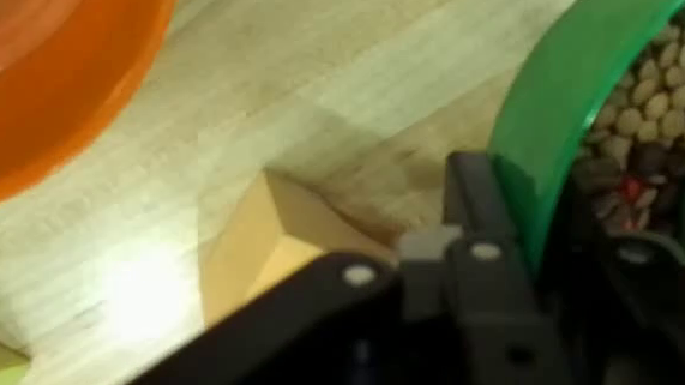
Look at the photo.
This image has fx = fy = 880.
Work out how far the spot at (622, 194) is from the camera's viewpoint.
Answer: 18.2 cm.
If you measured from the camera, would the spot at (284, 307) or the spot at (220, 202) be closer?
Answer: The spot at (284, 307).
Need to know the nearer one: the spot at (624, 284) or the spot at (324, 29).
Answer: The spot at (624, 284).
